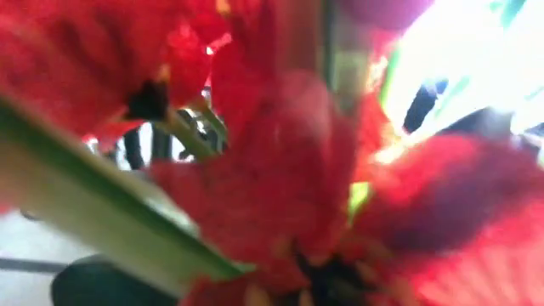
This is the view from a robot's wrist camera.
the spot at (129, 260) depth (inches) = 3
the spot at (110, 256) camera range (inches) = 3
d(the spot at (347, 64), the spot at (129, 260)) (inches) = 3
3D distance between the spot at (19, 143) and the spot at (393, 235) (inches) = 3
